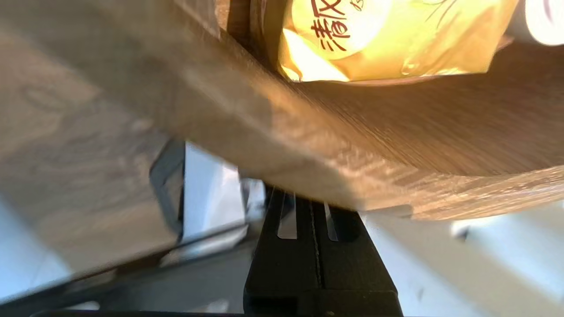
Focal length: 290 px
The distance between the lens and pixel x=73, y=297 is 19 cm.
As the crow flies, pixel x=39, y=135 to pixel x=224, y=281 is 60 cm.
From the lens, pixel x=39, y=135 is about 58 cm away.
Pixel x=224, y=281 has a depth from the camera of 22 cm.
